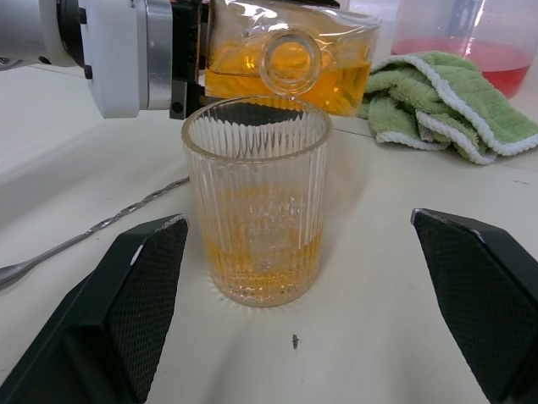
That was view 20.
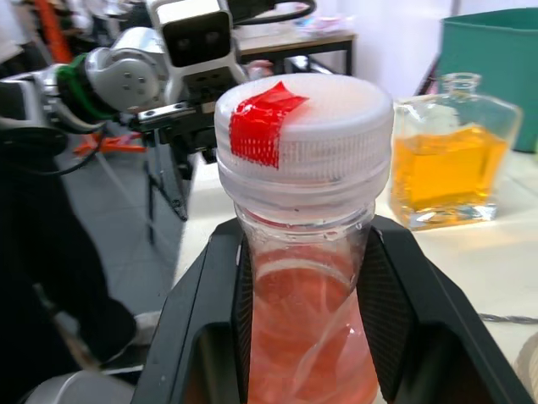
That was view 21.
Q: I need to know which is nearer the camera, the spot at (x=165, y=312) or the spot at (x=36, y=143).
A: spot at (x=165, y=312)
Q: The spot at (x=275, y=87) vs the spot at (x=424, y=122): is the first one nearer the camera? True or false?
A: true
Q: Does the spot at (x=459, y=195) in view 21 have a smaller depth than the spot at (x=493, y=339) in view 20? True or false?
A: false
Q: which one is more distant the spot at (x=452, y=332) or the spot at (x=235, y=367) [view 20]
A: spot at (x=235, y=367)
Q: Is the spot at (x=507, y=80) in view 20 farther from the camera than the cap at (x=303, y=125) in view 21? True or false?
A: true
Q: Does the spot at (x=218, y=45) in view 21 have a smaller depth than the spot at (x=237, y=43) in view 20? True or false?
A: false
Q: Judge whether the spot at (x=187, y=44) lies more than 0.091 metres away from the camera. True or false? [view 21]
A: true
